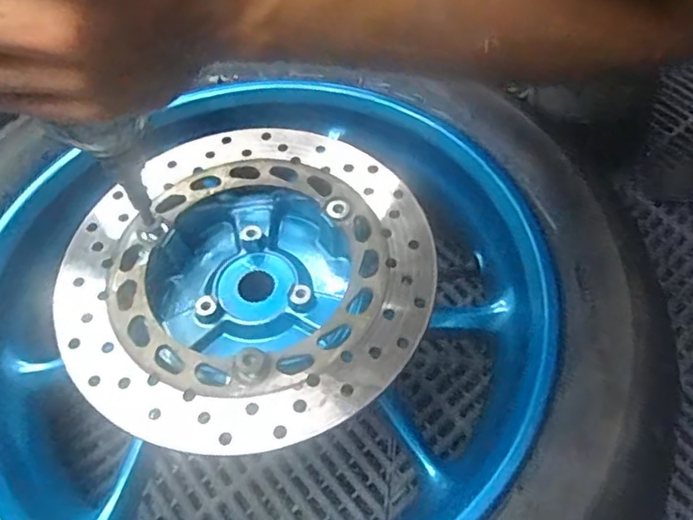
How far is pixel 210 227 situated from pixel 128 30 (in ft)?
0.660

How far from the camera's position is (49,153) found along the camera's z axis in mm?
455

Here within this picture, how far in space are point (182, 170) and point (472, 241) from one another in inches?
8.42

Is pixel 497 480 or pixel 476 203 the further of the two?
pixel 476 203

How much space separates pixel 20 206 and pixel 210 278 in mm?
152

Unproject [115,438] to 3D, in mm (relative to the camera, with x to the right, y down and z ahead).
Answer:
(-178, 138, 473)

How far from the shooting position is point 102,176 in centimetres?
47.0

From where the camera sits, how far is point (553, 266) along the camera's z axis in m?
0.386

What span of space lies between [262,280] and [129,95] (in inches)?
6.70

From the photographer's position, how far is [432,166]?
47.1 centimetres

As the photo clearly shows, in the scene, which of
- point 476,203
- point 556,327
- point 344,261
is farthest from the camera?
point 476,203

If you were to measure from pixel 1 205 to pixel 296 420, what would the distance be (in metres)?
0.276

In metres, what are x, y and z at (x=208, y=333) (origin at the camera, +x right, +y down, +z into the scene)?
(-0.086, 0.046, 0.379)

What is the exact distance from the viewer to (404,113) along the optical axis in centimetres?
47.6

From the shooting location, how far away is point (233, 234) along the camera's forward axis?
42.0 cm

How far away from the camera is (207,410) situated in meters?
0.321

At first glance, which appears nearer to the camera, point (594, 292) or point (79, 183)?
point (594, 292)

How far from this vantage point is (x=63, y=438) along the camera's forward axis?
464mm

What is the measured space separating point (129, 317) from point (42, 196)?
0.151 meters

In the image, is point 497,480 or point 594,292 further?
point 594,292

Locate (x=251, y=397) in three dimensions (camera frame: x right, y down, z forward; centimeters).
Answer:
(-5.1, 7.3, 32.3)

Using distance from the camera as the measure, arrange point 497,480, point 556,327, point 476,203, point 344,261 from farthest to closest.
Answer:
point 476,203
point 344,261
point 556,327
point 497,480

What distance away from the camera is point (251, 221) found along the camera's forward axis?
16.63 inches
